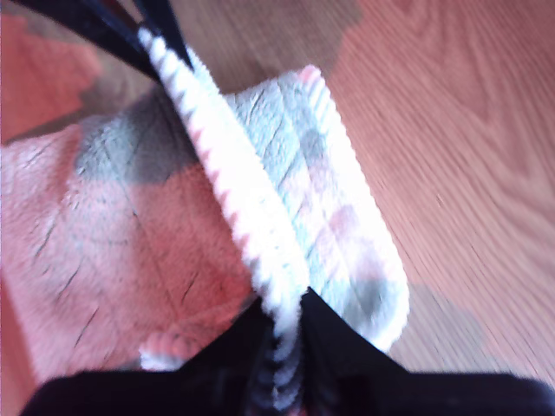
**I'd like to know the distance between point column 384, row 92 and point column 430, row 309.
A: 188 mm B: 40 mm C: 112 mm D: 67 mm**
C

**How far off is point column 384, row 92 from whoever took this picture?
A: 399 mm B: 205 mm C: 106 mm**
B

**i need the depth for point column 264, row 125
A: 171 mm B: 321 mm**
A

